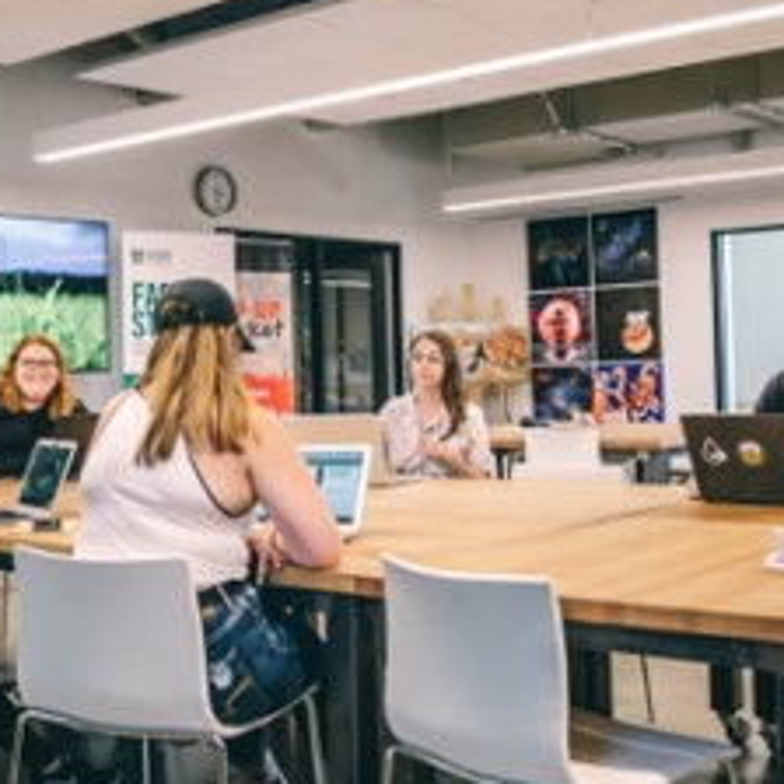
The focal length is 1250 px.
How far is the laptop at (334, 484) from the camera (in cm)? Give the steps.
Edges: (303, 444), (353, 536)
Actual size ≈ 24.4 cm
Size in pixels = √((353 - 303)² + (536 - 444)²) = 105 px
Depth = focal length · actual size / size in pixels = 1250 · 24.4 / 105 = 290.5 cm
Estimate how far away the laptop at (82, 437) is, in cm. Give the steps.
Edges: (91, 411), (70, 478)
Actual size ≈ 24.5 cm
Size in pixels = √((91 - 70)² + (478 - 411)²) = 70 px
Depth = focal length · actual size / size in pixels = 1250 · 24.5 / 70 = 437.5 cm
